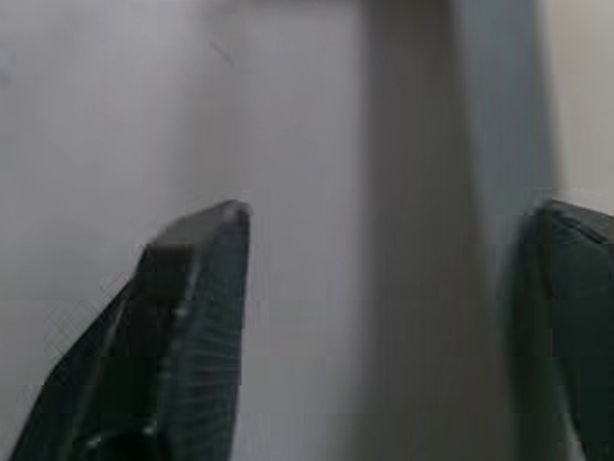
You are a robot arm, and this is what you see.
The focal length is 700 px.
[request] At what distance from the camera does the point at (x=138, y=71) appear, in m?
[reply] 0.154
[request] distance camera the point at (x=122, y=332)
In m, please.
[reply] 0.070
[request] What is the direct line distance between the point at (x=191, y=32) and the point at (x=554, y=147), in m?
[reply] 0.084
[request] Depth of the point at (x=523, y=22) from the viewer, in m?
[reply] 0.121
[request] For the point at (x=191, y=32) and the point at (x=519, y=311), which is farther from the camera?
[reply] point at (x=191, y=32)
